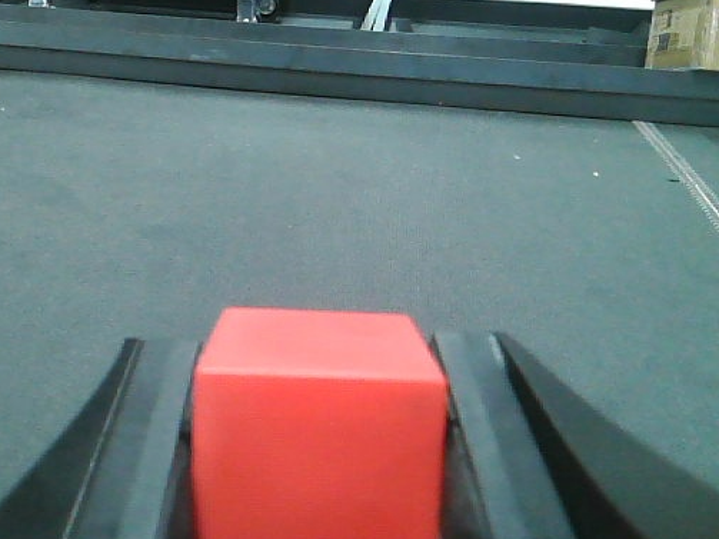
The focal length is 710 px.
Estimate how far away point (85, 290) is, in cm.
60.2
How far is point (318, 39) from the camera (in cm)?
121.9
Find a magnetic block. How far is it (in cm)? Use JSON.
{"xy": [322, 406], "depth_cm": 9.1}
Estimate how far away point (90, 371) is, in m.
0.511
